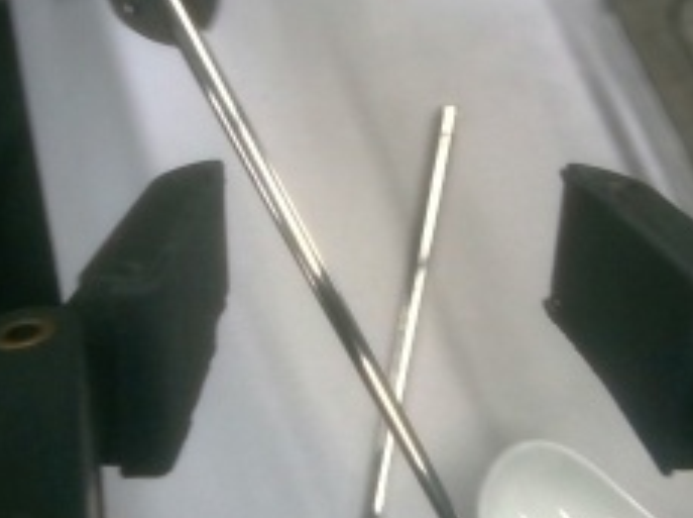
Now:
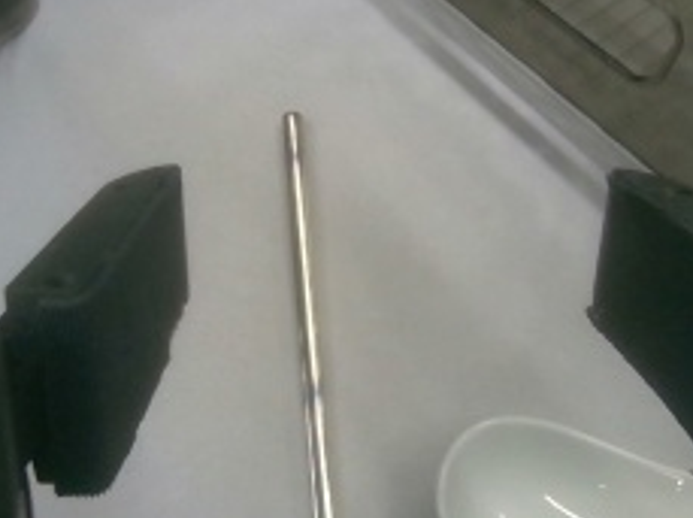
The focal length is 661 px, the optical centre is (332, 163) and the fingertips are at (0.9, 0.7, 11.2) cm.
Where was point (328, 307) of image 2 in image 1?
[433, 292]
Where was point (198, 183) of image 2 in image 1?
[346, 143]
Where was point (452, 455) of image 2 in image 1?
[496, 469]
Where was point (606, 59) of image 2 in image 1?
out of view
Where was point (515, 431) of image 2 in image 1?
[551, 456]
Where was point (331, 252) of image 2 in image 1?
[446, 246]
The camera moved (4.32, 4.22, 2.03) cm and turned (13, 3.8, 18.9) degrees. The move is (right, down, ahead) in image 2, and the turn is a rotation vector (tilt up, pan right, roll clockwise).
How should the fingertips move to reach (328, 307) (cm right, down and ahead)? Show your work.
Match in image 1: (433, 292)
Lens distortion: small
Corrected for the turn = (433, 292) rotated by (-13, -3.8, -18.9) degrees = (458, 417)
Parallax in x = 458 - 328 = 130 px
Pixels from centre = 458 - 332 = 126 px
Depth = (focal length * move right - pixels from centre * move ahead) / parallax = (661 * 4.32 - 126 * 2.03) / 130 = (2855.52 - 255.78) / 130 = 2599.74 / 130 = 20.0 cm
Right of the camera = (x - centre x) * depth / focal length = (328 - 332) * 20.0 / 661 = -0.1 cm
Down from the camera = (y - centre y) * depth / focal length = (307 - 163) * 20.0 / 661 = 4.4 cm
Offset = (right, down, depth) - fingertips = (-0.1, 4.4, 20.0) - (0.9, 0.7, 11.2) = (-1.0, 3.7, 8.8) cm
If I closed now, would that point be between the fingertips? no
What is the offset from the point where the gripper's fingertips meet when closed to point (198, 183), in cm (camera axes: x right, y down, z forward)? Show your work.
Match in image 1: (346, 143)
Lens distortion: small
Corrected for the turn = (346, 143) rotated by (-13, -3.8, -18.9) degrees = (320, 296)
Parallax in x = 320 - 198 = 122 px
Pixels from centre = 320 - 332 = -12 px
Depth = (focal length * move right - pixels from centre * move ahead) / parallax = (661 * 4.32 - (-12) * 2.03) / 122 = (2855.52 - (-24.36)) / 122 = 2879.88 / 122 = 23.6 cm
Right of the camera = (x - centre x) * depth / focal length = (198 - 332) * 23.6 / 661 = -4.8 cm
Down from the camera = (y - centre y) * depth / focal length = (183 - 163) * 23.6 / 661 = 0.7 cm
Offset = (right, down, depth) - fingertips = (-4.8, 0.7, 23.6) - (0.9, 0.7, 11.2) = (-5.7, 0.0, 12.4) cm
If I closed now, would that point be between the fingertips? no
